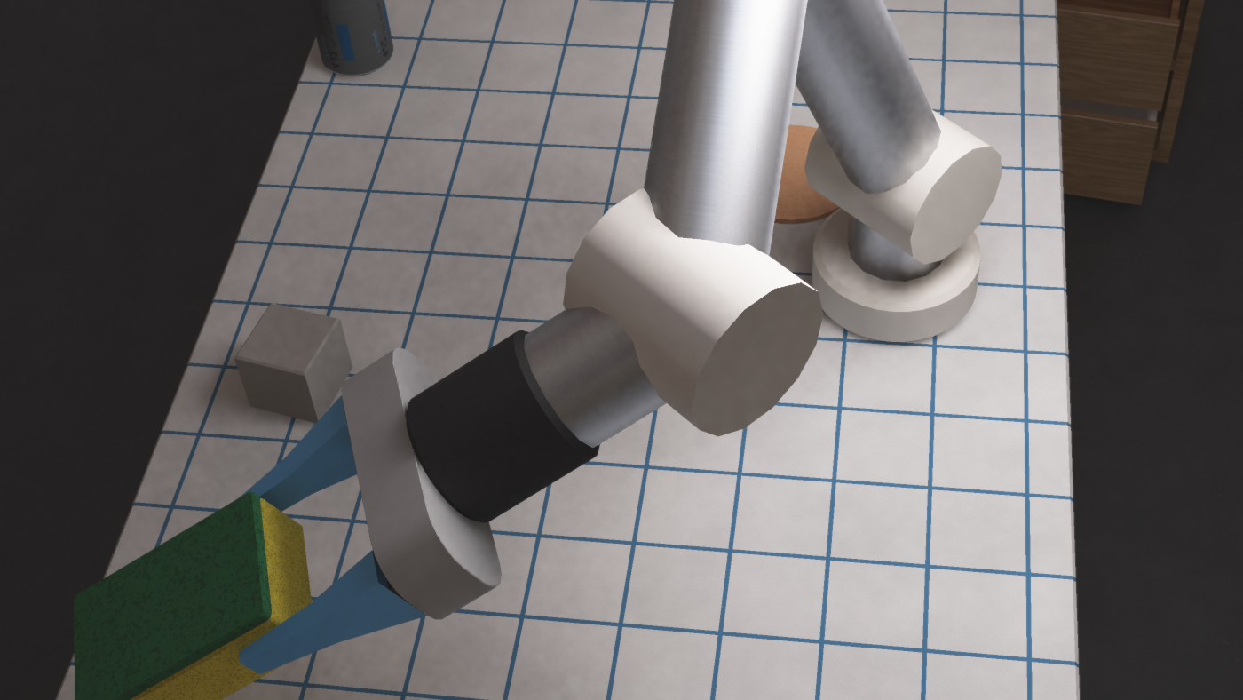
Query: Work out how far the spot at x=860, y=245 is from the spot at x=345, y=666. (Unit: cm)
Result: Approximately 39.1 centimetres.
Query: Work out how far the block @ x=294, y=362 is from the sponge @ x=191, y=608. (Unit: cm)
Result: Approximately 25.0 centimetres.
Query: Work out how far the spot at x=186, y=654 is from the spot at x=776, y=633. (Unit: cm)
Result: Approximately 31.9 centimetres.
